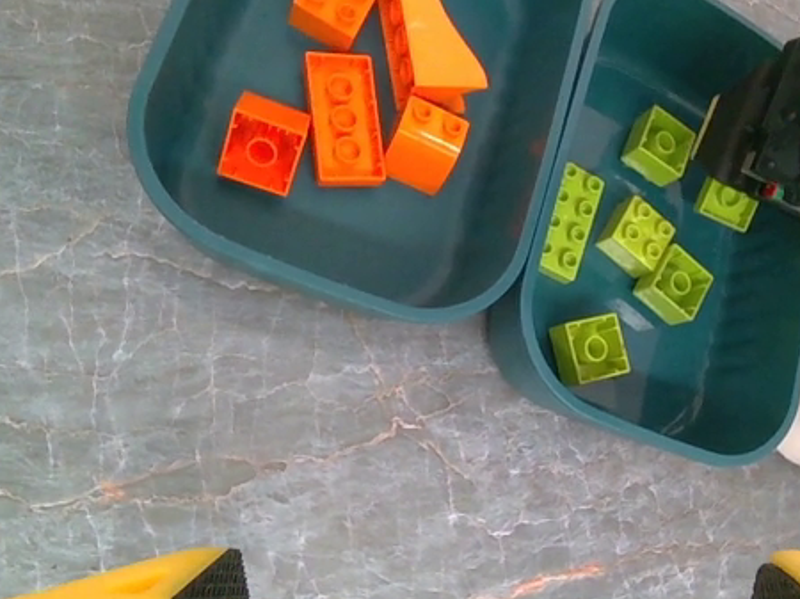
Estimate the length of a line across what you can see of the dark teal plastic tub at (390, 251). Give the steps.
Actual span ≈ 16.7 cm
Opposite edges: (162, 26), (560, 127)
Apparent span = √((560 - 162)² + (127 - 26)²) = 411 px
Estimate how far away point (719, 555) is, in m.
0.400
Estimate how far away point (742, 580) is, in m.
0.404
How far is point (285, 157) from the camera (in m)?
0.317
